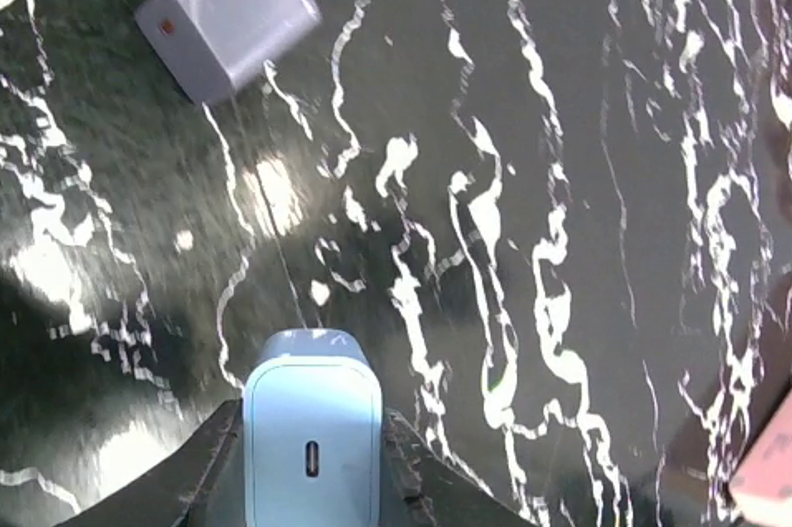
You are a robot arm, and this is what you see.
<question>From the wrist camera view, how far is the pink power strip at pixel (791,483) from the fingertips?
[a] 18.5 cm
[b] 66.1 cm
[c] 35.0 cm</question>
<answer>c</answer>
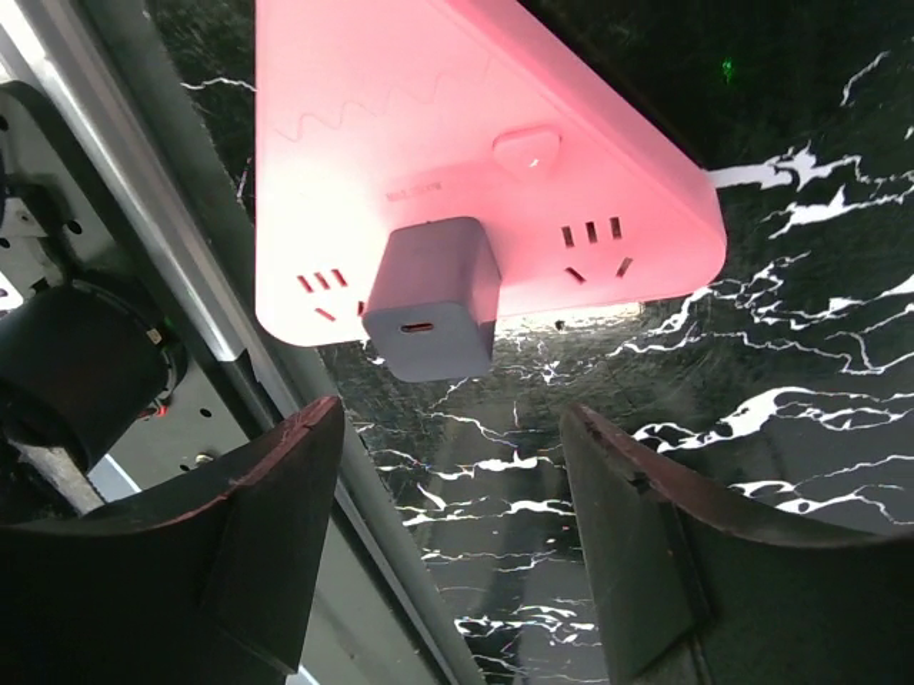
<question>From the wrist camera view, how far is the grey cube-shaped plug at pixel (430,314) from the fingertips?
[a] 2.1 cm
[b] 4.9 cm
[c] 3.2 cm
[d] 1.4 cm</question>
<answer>c</answer>
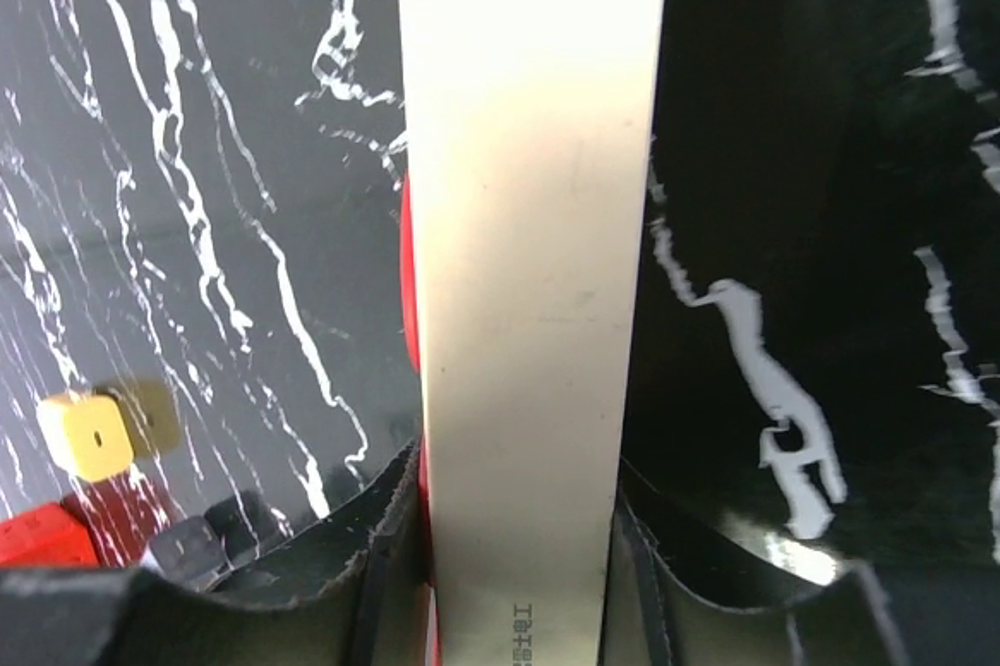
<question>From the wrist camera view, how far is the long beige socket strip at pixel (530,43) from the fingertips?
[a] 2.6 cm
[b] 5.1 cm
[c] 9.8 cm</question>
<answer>c</answer>
